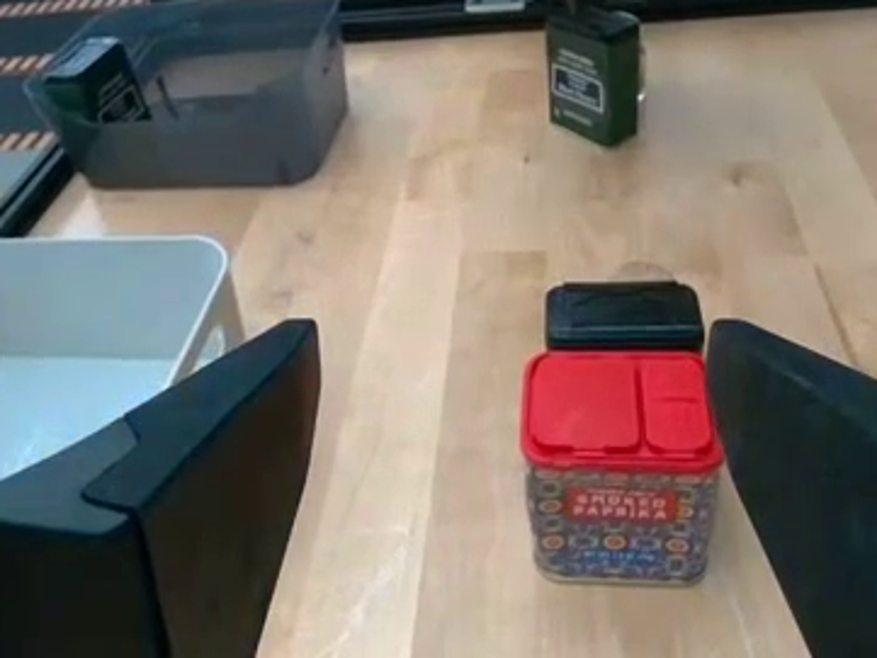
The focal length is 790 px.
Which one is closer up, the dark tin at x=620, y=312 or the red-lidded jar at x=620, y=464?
The red-lidded jar is closest.
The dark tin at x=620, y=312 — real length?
Around 56 millimeters, longest side.
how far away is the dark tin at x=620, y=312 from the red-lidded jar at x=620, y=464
It comes to 63 millimeters.
